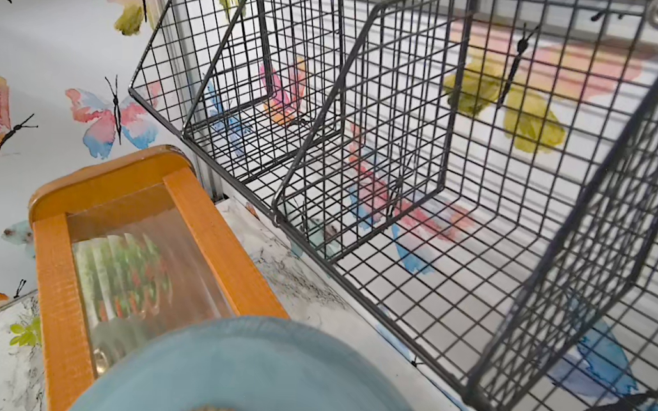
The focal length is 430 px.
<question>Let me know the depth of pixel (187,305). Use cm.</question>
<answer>Approx. 20.1 cm.</answer>
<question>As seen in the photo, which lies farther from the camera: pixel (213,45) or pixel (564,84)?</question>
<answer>Pixel (213,45).</answer>
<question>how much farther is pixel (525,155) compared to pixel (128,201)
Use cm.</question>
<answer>Approx. 4.4 cm.</answer>
